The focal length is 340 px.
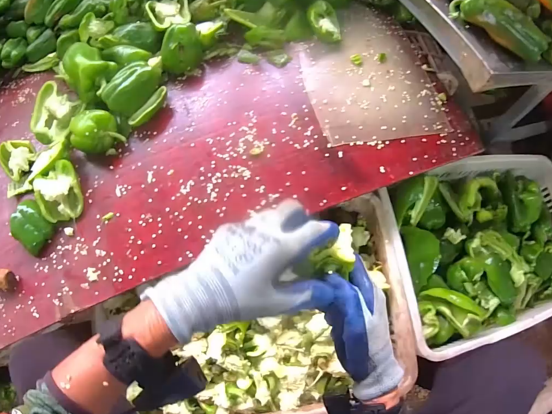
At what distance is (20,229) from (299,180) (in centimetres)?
43.7

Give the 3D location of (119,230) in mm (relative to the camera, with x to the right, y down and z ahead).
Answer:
(-227, 28, 451)

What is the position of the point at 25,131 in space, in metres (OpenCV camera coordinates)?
(-0.498, -0.175, 0.524)

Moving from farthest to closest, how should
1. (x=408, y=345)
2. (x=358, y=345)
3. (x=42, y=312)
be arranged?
(x=408, y=345)
(x=42, y=312)
(x=358, y=345)

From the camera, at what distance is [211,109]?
524 millimetres

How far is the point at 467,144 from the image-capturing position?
1.755 feet

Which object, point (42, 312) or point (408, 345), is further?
point (408, 345)

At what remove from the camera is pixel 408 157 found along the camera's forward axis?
511 millimetres

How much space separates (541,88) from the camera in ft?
1.61

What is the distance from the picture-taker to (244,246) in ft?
0.85

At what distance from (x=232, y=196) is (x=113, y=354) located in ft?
0.96

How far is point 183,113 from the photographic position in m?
0.52

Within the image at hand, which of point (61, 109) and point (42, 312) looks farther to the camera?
point (61, 109)

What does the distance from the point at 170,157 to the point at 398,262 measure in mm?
395

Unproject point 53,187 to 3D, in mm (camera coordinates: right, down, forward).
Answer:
(-335, -43, 426)

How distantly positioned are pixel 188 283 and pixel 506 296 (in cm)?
61.8

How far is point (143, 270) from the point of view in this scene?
429 mm

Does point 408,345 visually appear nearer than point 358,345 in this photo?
No

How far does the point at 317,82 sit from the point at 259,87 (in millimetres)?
99

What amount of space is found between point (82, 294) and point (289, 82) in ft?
1.53

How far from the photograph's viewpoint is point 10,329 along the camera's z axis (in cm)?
38.9

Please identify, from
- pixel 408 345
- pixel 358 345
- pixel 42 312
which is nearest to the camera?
pixel 358 345

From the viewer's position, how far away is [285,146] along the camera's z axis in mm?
502
